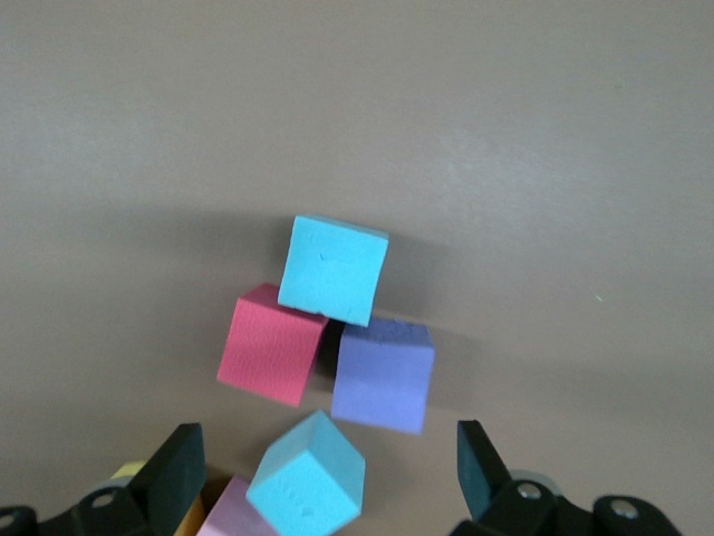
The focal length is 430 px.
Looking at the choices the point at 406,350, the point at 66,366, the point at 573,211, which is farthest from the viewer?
the point at 66,366

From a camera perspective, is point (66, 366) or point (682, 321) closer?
point (682, 321)

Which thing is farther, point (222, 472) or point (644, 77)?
point (222, 472)

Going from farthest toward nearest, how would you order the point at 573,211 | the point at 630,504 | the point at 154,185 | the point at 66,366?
the point at 66,366
the point at 154,185
the point at 573,211
the point at 630,504

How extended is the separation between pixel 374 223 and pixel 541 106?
0.472ft

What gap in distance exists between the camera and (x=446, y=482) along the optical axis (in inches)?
13.72

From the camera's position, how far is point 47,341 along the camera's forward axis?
14.28 inches

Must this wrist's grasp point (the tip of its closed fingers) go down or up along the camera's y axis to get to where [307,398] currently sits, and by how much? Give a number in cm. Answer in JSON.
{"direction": "down", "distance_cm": 4.4}

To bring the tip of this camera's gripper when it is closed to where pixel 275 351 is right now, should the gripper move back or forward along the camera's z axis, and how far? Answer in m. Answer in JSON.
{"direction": "forward", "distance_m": 0.121}

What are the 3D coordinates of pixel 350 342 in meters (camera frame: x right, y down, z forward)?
(-0.006, 0.047, 0.283)

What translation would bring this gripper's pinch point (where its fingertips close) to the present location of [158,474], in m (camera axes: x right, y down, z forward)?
(-0.043, -0.005, -0.049)

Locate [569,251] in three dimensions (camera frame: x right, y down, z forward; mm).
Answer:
(153, -13, 314)

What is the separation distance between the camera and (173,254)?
34.2 centimetres

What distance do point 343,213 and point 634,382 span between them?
0.832 feet

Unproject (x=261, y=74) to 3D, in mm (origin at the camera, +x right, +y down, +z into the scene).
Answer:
(-72, -144, 317)

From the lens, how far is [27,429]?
37.7cm

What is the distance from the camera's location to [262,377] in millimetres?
289

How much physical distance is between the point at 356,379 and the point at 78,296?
0.805 feet

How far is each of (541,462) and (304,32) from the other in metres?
0.373

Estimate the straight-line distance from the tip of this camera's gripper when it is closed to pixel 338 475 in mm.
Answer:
166

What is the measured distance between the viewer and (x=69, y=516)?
0.328ft

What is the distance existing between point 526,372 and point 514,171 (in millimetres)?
151

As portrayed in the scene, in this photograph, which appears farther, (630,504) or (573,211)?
(573,211)

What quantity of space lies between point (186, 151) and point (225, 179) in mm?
37

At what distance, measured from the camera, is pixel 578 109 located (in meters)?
0.300

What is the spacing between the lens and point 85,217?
1.130 ft

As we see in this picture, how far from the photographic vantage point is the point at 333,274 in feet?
0.902
